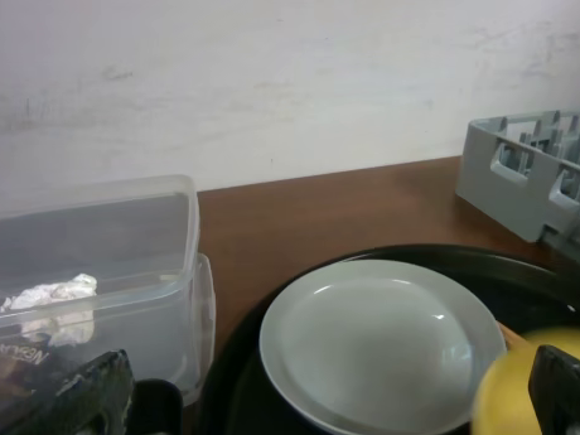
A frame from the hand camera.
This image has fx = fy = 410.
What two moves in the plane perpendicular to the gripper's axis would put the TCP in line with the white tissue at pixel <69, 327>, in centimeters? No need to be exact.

15cm to the left and 8cm down.

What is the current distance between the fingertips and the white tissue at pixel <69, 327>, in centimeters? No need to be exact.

20cm.

